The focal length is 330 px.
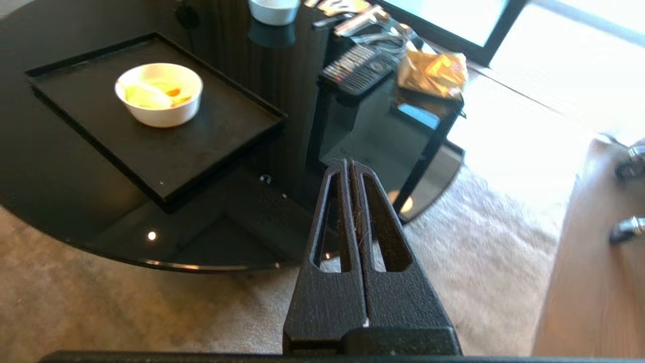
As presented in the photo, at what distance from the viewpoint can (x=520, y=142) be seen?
1.353 metres

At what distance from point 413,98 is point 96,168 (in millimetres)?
550

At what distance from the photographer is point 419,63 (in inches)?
26.25

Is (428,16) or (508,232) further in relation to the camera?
(428,16)

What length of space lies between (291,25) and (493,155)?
3.073 feet

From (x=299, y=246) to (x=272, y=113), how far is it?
0.245m

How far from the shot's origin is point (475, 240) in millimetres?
1006

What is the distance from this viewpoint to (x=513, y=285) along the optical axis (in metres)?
0.930

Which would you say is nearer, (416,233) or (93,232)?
(93,232)

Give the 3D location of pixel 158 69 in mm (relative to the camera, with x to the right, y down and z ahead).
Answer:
(-267, -185, 522)

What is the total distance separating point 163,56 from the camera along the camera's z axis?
59.8cm

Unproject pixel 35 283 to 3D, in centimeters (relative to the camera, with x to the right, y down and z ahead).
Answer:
(-65.4, 22.3, 73.0)

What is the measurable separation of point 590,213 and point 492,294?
24.23 inches

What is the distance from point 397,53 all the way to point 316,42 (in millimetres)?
185

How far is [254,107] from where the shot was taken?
1.798ft

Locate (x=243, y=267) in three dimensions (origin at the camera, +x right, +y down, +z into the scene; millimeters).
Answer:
(-95, 98, 382)

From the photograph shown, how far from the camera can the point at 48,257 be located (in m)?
0.765

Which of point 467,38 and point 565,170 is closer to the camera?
point 565,170

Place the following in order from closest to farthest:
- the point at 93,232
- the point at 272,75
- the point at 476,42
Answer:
the point at 93,232 < the point at 272,75 < the point at 476,42

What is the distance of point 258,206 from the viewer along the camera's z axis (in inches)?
17.16

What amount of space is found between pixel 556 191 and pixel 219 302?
123.0cm

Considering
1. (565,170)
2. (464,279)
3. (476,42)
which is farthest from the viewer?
(476,42)

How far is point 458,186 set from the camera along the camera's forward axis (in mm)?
1166
